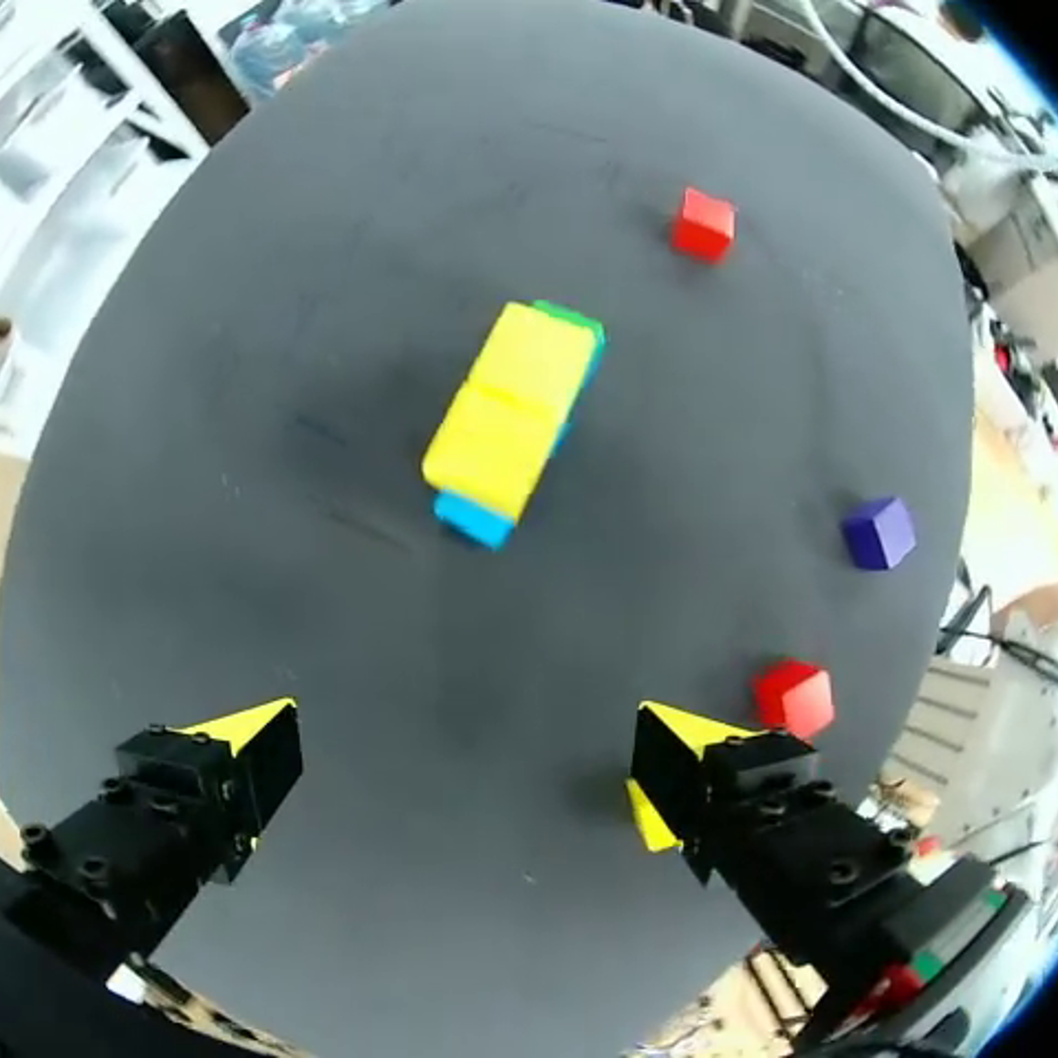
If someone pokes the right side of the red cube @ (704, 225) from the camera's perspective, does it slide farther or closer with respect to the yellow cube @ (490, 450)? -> closer
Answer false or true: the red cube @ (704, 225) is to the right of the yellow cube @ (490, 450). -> true
